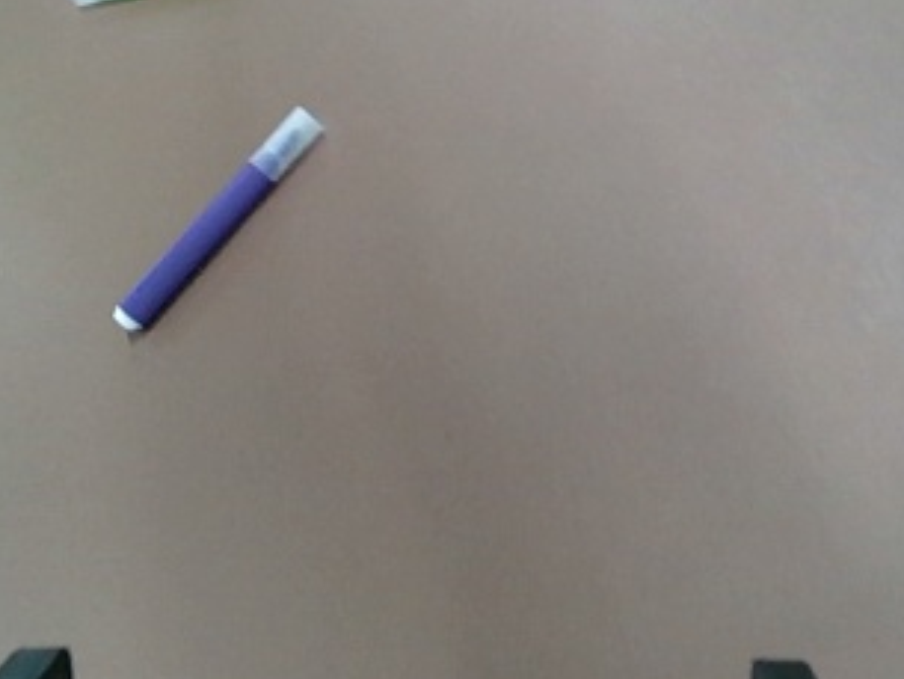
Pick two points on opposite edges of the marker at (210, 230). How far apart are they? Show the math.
Actual span ≈ 13.2 cm
Edge pixels: (123, 328), (313, 116)
Span in pixels = sqrt((313 - 123)^2 + (328 - 116)^2) = 285 px
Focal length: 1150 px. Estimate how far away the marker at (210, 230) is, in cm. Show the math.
Depth = focal length * actual span / span in pixels = 1150 * 13.2 / 285 = 53.3 cm
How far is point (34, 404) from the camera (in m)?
0.548
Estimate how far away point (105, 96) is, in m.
0.642
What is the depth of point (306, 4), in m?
0.596
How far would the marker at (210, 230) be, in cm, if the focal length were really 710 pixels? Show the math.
Depth = focal length * actual span / span in pixels = 710 * 13.2 / 285 = 32.9 cm
